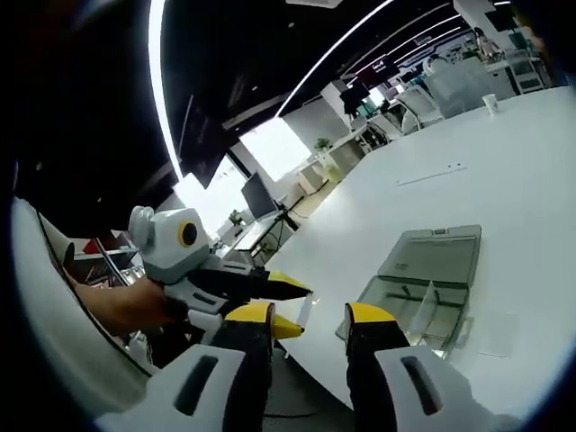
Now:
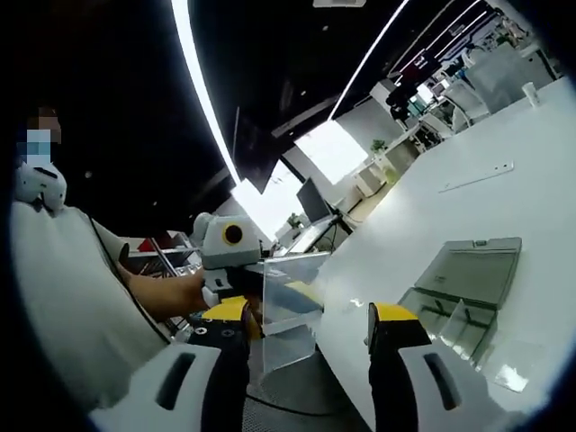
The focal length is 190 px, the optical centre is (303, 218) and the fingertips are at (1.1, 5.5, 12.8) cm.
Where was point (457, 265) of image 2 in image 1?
[418, 253]
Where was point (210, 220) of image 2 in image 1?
[155, 218]
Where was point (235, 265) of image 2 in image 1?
[192, 266]
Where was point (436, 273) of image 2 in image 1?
[397, 261]
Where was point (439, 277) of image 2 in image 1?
[401, 265]
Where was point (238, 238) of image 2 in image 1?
[194, 238]
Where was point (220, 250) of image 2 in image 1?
[174, 252]
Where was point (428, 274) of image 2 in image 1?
[390, 263]
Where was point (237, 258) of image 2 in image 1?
[194, 260]
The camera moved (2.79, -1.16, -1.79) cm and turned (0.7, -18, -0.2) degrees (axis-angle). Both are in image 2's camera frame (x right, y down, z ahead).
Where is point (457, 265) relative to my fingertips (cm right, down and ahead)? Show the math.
In image 1: (418, 253)
Lens distortion: too large to triangulate
Depth ≈ 22.4 cm
Right of the camera ≈ 24.7 cm
Down from the camera ≈ 7.6 cm
Offset = (right, down, depth) - fingertips = (24.7, 7.6, 22.4) - (1.1, 5.5, 12.8) = (23.6, 2.1, 9.6) cm
Would the fingertips close on that exact spot? no
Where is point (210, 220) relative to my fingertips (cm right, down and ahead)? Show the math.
In image 1: (155, 218)
Lens distortion: too large to triangulate
Depth ≈ 21.8 cm
Right of the camera ≈ -11.8 cm
Down from the camera ≈ 0.3 cm
Offset = (right, down, depth) - fingertips = (-11.8, 0.3, 21.8) - (1.1, 5.5, 12.8) = (-12.9, -5.2, 9.0) cm
Would the fingertips close on that exact spot? no
